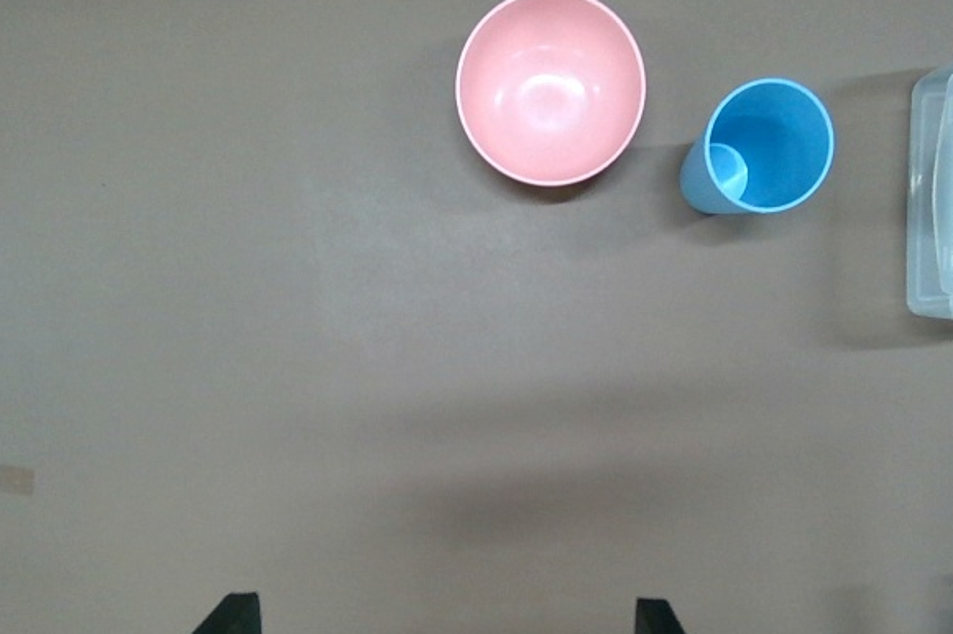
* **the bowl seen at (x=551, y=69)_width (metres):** 0.133
